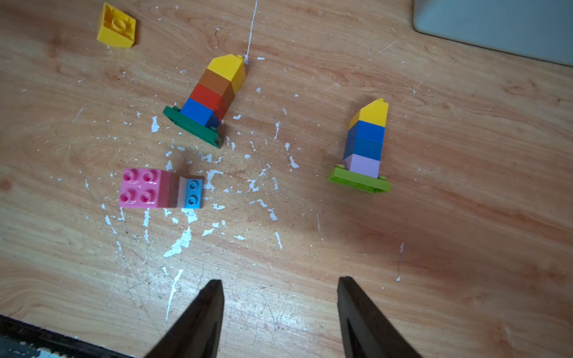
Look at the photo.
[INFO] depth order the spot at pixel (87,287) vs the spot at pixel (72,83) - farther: The spot at pixel (72,83)
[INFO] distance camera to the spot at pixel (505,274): 25 cm
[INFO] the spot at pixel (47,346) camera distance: 21 cm
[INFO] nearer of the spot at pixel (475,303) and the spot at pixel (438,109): The spot at pixel (475,303)
